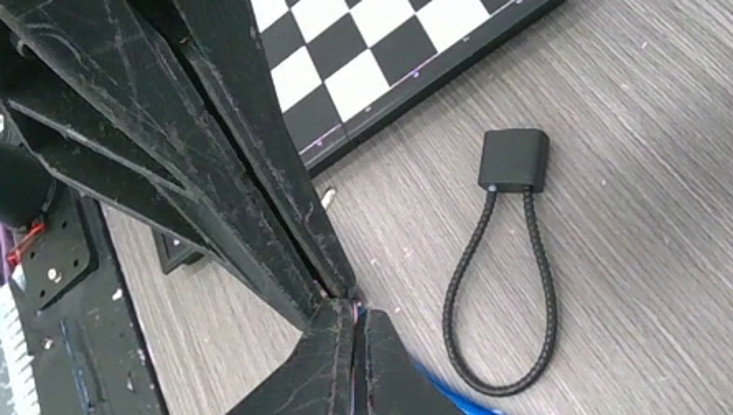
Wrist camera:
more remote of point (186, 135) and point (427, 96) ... point (427, 96)
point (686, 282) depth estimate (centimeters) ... 33
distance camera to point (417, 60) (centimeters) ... 43
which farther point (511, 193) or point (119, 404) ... point (119, 404)
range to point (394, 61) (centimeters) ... 43
